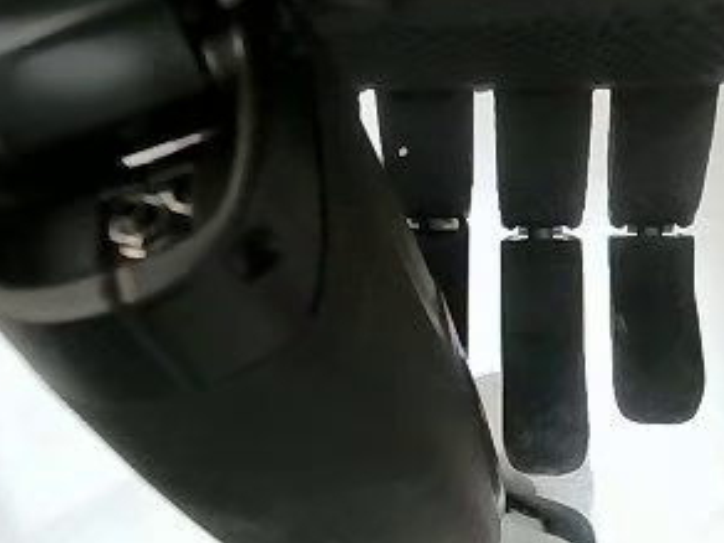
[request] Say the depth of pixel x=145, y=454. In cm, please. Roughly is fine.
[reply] About 7 centimeters.
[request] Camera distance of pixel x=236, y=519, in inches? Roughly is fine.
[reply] About 3 inches.
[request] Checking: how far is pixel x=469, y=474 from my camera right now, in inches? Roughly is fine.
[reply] About 4 inches.
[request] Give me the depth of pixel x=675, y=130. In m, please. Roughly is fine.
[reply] About 0.12 meters.
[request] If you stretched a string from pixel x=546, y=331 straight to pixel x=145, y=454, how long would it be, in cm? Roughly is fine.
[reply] About 10 centimeters.
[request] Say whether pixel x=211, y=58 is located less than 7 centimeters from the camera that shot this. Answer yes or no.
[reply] Yes.
